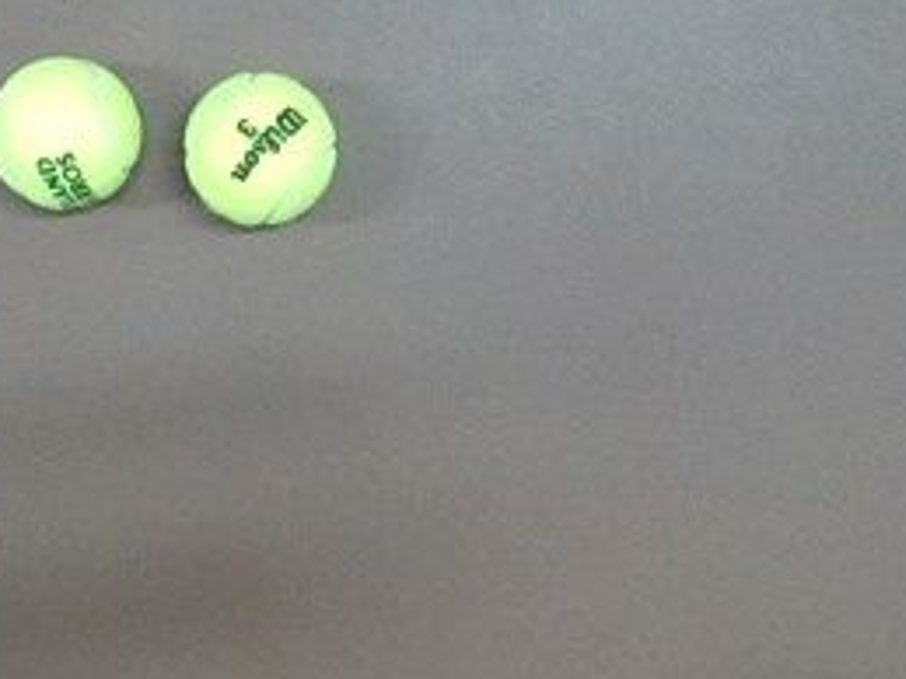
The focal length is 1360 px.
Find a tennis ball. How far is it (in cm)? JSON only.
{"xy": [260, 134], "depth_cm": 58.3}
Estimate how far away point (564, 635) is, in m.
0.673
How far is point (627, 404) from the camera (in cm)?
65.5
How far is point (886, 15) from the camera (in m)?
0.624
